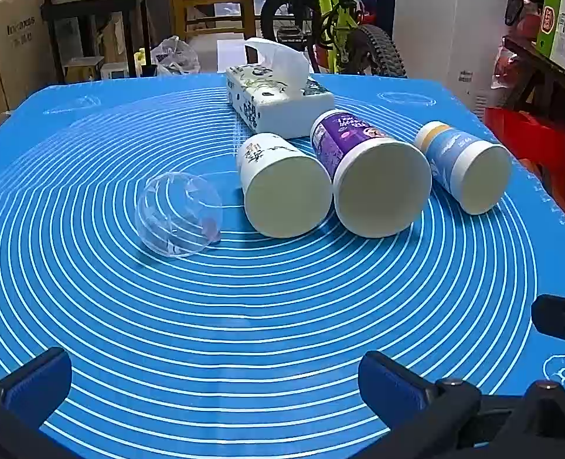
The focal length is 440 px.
Input: depth from camera for the spot at (246,144)
Output: 36.4 cm.
Input: Camera-to-spot at (216,325) range?
Output: 26.7 cm.
Input: How far away from the viewer does the spot at (174,110) sit?
Output: 53.3 cm.
Input: What's the depth to the spot at (302,296)?
Output: 29.0 cm.
Input: If I'm looking through this camera, how far away is the spot at (169,218)?
Output: 35.2 cm.
